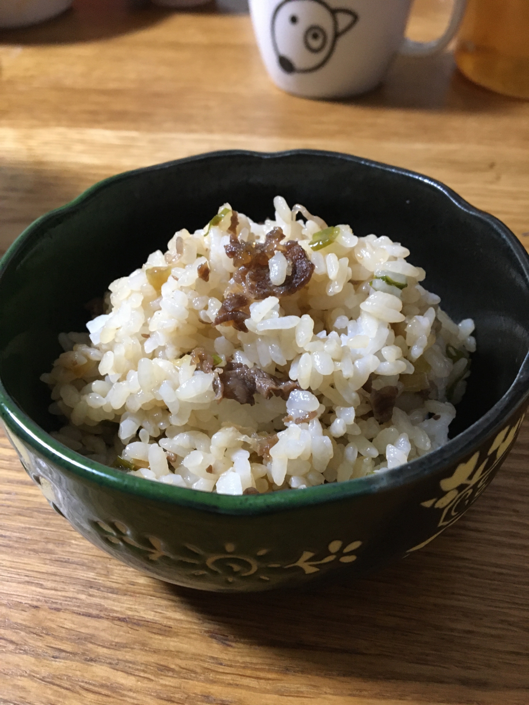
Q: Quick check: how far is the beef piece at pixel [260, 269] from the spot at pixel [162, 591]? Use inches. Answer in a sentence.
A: The real-world distance between the beef piece at pixel [260, 269] and the spot at pixel [162, 591] is approximately 3.1 inches.
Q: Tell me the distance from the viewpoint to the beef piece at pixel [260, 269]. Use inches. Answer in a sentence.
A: In camera coordinates, the beef piece at pixel [260, 269] has a depth of 9.2 inches.
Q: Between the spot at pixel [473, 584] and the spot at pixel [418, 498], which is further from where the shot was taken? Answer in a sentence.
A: Between the spot at pixel [418, 498] and the spot at pixel [473, 584], the greater distance from the camera belongs to the spot at pixel [473, 584].
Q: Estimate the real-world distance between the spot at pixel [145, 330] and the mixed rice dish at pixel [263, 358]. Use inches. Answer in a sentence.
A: The estimated distance from the mixed rice dish at pixel [263, 358] to the spot at pixel [145, 330] is 1.3 inches.
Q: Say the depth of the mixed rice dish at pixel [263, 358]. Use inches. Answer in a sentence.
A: The distance from the camera to the mixed rice dish at pixel [263, 358] is 8.9 inches.
